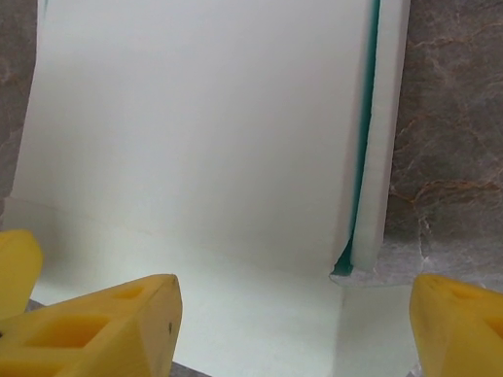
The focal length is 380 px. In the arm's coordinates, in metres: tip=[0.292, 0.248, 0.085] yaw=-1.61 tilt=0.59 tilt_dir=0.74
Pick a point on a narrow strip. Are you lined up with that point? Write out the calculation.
Narrow strip: at (382, 94)
Going straight down, the gripper lands at: (303, 284)
Offset right in the image ≈ 0.016 m
Offset up in the image ≈ 0.050 m
Image right, in the arm's axes = (cos(yaw), sin(yaw)) = (cos(-1.61), sin(-1.61)) = (-0.039, -0.999)
Image up, in the arm's axes = (-sin(yaw), cos(yaw)) = (0.999, -0.039)
Move = offset right * image right + offset up * image up = 0.016 * (-0.039, -0.999) + 0.050 * (0.999, -0.039) = (0.049, -0.018) m
New position = tip + move = (0.292, 0.248) + (0.049, -0.018) = (0.341, 0.230) m
Length of the move = sqrt(0.049^2 + (-0.018)^2) = 0.052 m
Lined up (within 0.02 m)? 0.052 >= 0.02, so no
